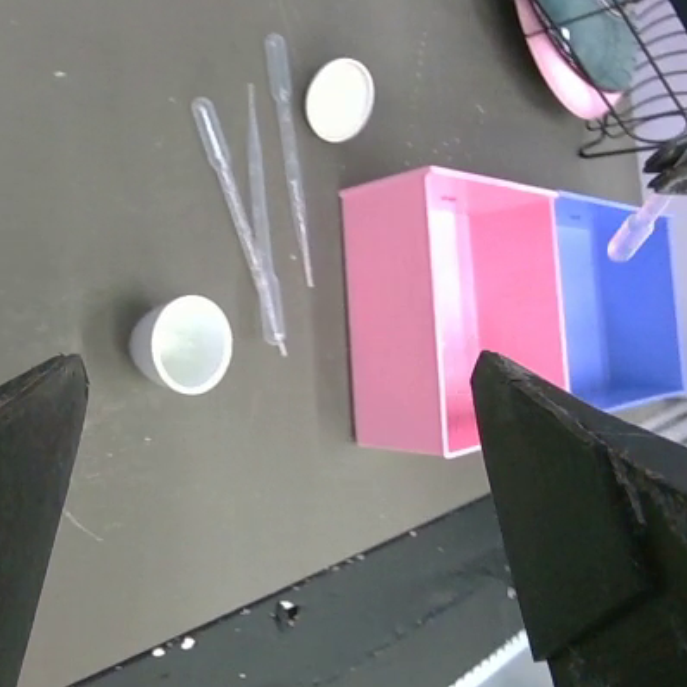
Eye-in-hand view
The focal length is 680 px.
> To be centred horizontally in the shot, must the pink tray at (453, 249) move to the right or to the left?
left
> Direction in the image for moving the pink tray at (453, 249) to the pipette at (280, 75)? Answer up or down.
up
> which direction does the small white dish at (340, 92) need to be dragged to reach the pink tray at (453, 249), right or left?
right
> Taking the pink tray at (453, 249) as the fixed target, in which direction, right or left, must the pipette travel within the frame?
right
> Does a 17cm forward stroke of the gripper leave the fingertips short of the pipette? Write 1 for yes and 0 for no.
1
> In the image, is the pink tray at (453, 249) up or down from the small white dish at (340, 92)?
down
